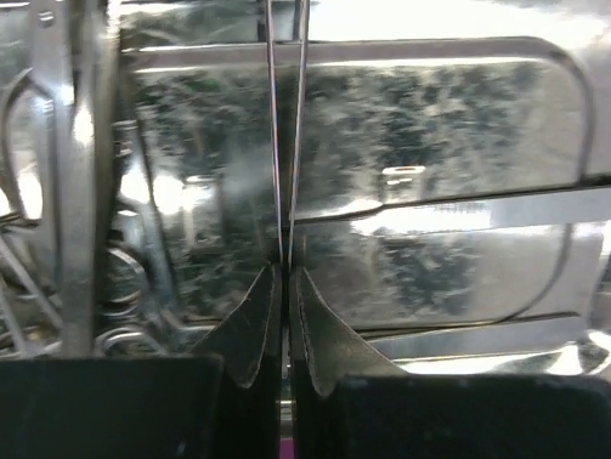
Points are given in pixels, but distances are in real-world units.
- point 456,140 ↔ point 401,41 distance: 33 millimetres.
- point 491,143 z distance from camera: 141 millimetres.
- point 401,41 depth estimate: 128 millimetres.
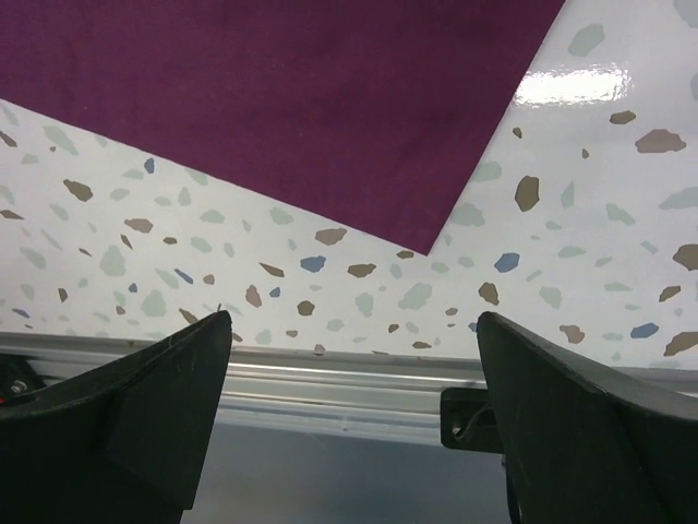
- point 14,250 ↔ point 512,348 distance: 377 millimetres.
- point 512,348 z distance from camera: 116 millimetres.
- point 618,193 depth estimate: 216 millimetres.
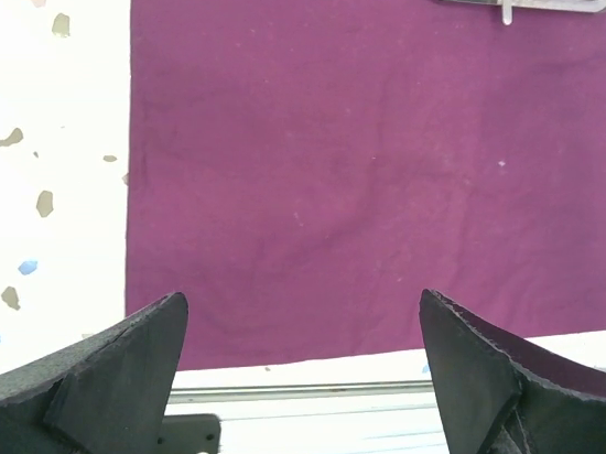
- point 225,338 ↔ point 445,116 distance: 277 millimetres.
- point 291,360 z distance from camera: 385 millimetres.
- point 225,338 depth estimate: 362 millimetres.
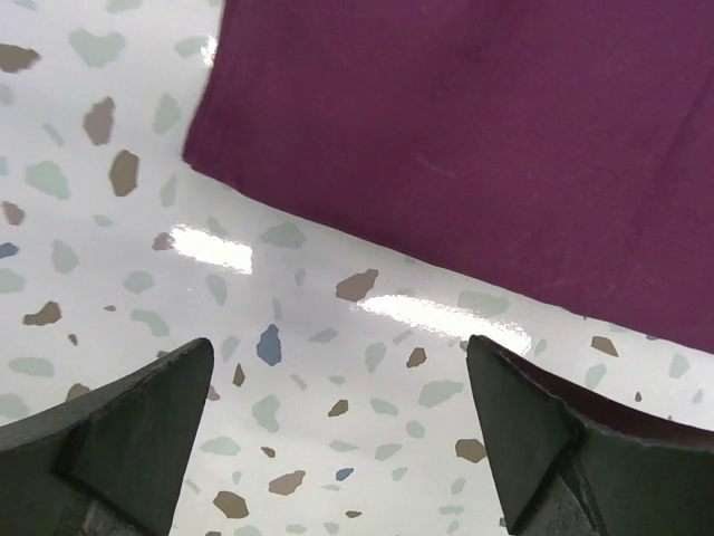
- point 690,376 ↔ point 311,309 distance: 203 millimetres.
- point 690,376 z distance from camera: 229 millimetres.
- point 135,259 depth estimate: 201 millimetres.
